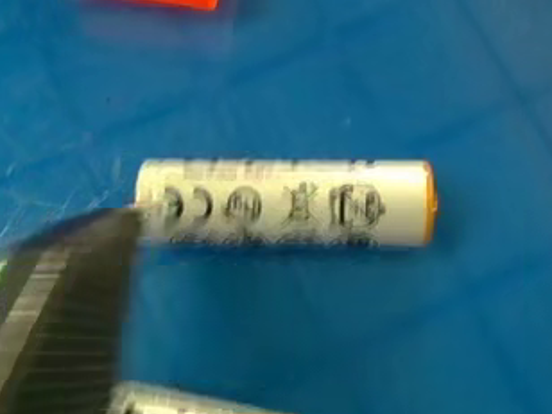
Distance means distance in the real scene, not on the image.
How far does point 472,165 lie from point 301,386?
0.158 ft

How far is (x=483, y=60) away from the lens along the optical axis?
13.0cm

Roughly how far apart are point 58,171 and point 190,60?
0.031m

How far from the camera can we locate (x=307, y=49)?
0.429ft

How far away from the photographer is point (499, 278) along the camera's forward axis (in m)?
0.118

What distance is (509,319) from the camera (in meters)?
0.117

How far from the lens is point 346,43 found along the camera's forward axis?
131mm

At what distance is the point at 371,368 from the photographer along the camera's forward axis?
11.5 cm

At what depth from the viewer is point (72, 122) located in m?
0.127

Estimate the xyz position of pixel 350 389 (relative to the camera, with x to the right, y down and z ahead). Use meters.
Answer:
(0.012, 0.029, 0.114)

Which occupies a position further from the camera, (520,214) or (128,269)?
(520,214)

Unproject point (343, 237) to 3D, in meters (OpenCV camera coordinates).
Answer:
(0.011, 0.005, 0.114)

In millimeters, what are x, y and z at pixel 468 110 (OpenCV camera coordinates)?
(35, -18, 127)

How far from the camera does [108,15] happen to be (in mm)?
132

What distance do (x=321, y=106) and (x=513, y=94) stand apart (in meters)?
0.035

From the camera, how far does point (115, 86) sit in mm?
129

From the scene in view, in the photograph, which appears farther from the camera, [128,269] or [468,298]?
[468,298]

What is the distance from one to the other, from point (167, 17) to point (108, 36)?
12 millimetres

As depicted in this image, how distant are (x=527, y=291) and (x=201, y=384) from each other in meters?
0.056

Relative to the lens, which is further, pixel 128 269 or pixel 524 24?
pixel 524 24
